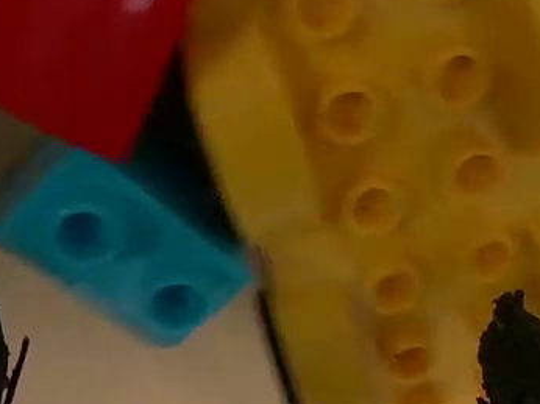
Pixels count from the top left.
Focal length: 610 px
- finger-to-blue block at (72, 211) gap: 34 mm
